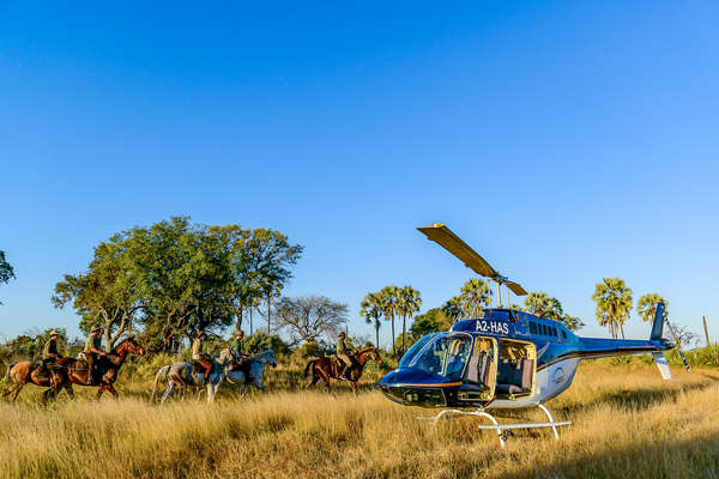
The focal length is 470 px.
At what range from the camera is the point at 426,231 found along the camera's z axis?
27.4 feet

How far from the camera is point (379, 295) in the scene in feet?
189

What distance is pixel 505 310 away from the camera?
388 inches

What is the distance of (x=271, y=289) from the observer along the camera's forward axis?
37688 mm

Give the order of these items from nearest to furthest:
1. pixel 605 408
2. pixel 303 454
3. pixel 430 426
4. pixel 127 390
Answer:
pixel 303 454, pixel 430 426, pixel 605 408, pixel 127 390

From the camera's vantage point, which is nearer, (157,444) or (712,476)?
(712,476)

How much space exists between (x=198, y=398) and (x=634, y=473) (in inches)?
425

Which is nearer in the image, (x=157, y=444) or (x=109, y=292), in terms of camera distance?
(x=157, y=444)

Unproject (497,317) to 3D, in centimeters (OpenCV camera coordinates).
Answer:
(284, 161, 973)

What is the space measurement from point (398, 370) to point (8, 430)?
22.5ft

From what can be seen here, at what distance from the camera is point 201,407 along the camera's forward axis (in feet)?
32.5

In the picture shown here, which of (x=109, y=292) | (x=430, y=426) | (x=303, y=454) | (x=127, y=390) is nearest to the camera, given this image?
(x=303, y=454)

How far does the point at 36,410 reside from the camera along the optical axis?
10055 mm

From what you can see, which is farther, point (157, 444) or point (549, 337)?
point (549, 337)

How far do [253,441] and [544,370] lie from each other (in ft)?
19.2

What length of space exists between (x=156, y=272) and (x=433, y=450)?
25.3 m

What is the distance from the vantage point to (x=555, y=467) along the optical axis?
639 centimetres

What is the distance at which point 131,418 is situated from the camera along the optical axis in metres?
9.05

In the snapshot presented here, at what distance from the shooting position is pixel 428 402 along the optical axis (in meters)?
8.22

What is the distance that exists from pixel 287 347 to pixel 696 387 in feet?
77.5

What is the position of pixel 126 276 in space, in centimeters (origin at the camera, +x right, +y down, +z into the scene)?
(-1394, 219, 2834)

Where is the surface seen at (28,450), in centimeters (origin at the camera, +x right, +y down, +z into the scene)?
(-481, 307, 688)

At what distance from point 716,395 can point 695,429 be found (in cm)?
613
